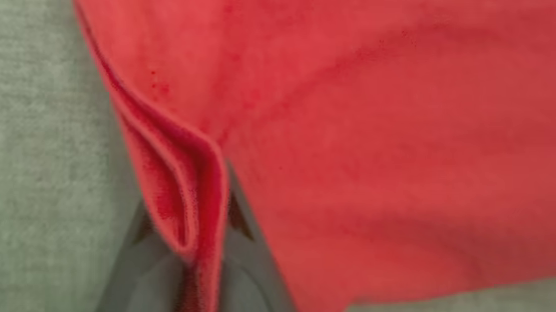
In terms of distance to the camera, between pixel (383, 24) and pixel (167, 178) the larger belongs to pixel (383, 24).
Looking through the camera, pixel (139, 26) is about 0.100 meters away.
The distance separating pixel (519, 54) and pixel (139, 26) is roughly 0.108 meters.
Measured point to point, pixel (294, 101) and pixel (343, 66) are 0.018 meters apart.
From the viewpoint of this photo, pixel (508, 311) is 0.120 meters away.
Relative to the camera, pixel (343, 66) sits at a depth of 0.124 meters.
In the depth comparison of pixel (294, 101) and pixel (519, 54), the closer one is pixel (294, 101).
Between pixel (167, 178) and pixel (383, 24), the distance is 0.076 meters.
